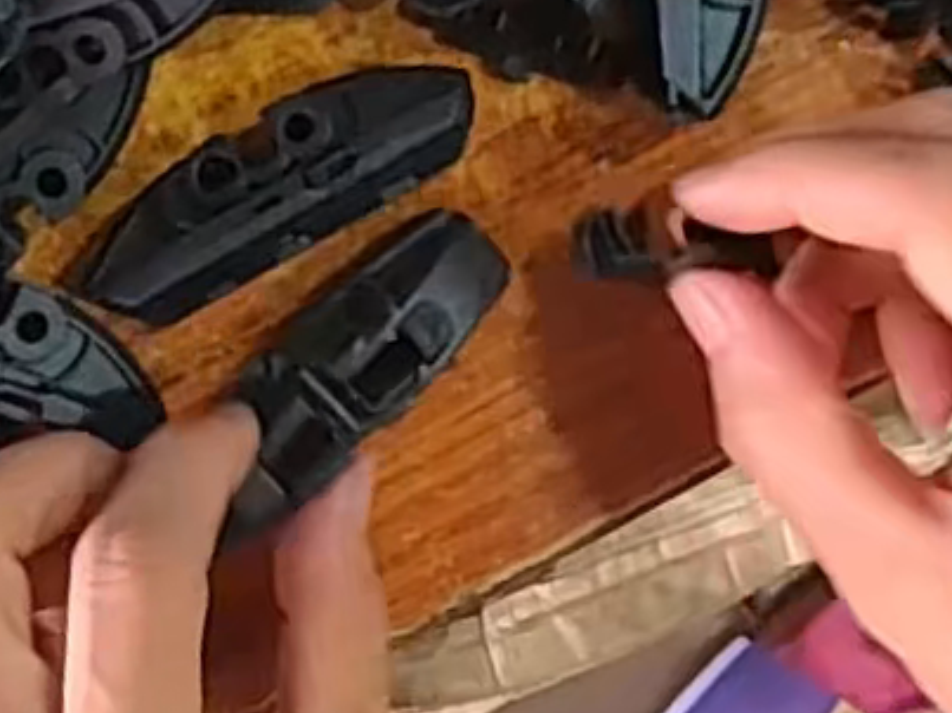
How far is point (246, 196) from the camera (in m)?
0.237
